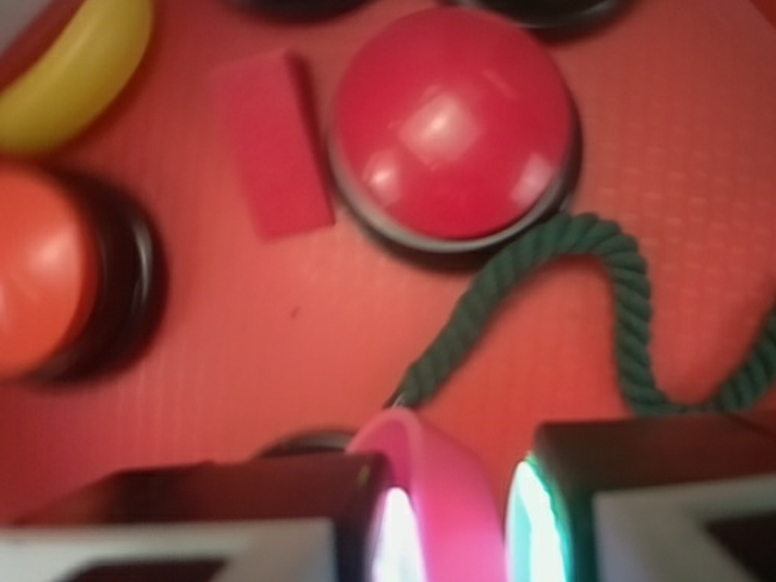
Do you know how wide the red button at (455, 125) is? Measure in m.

Approximately 0.077 meters

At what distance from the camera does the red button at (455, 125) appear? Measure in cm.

Approximately 15.1 centimeters

